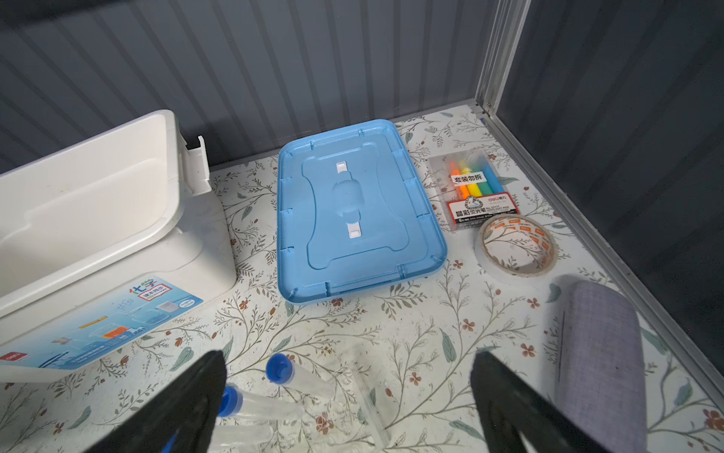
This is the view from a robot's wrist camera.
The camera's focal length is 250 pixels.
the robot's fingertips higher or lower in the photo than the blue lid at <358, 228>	Lower.
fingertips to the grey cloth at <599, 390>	23 centimeters to the right, 14 centimeters down, 7 centimeters forward.
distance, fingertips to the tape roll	34 centimeters.
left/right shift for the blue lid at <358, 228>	2 centimeters to the right.
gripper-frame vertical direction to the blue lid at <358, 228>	Down.
